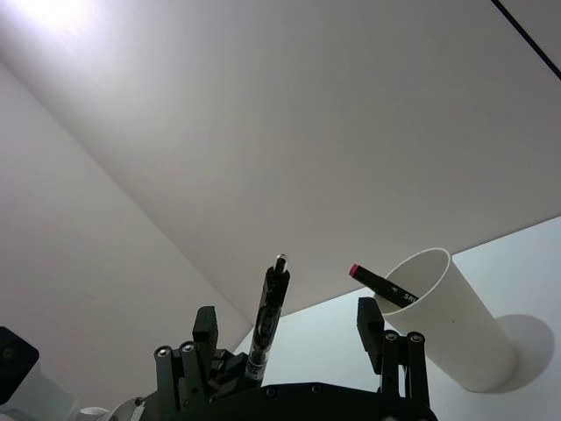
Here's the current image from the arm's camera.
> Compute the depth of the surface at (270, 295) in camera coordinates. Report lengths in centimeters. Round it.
about 17 cm
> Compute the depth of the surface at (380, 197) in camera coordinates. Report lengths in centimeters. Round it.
about 56 cm
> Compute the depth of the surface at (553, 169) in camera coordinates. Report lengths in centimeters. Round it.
about 40 cm
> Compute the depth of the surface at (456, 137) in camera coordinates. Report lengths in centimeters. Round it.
about 44 cm
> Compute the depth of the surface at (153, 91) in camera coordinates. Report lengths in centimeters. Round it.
about 71 cm
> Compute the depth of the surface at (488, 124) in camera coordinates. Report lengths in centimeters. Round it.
about 41 cm
